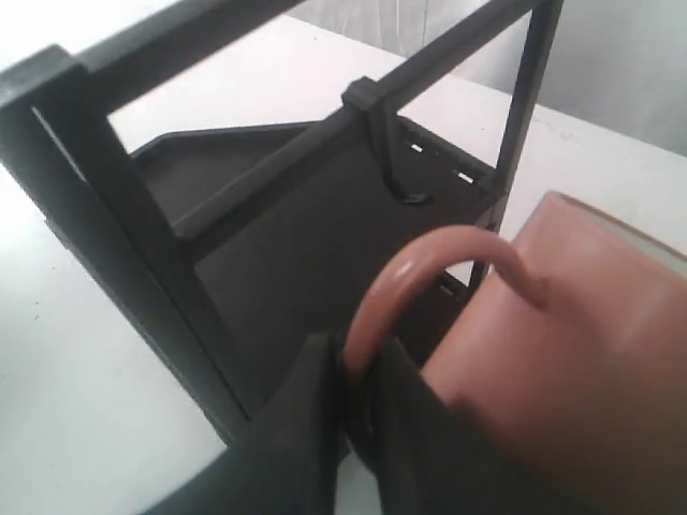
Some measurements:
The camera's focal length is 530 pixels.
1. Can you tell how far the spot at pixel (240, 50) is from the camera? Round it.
approximately 80 centimetres
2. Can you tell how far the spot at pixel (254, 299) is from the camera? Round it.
approximately 31 centimetres
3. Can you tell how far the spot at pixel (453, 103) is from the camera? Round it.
approximately 70 centimetres
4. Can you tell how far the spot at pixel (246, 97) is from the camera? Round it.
approximately 73 centimetres
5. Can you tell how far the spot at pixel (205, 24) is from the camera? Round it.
approximately 13 centimetres
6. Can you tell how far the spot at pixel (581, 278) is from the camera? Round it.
approximately 11 centimetres
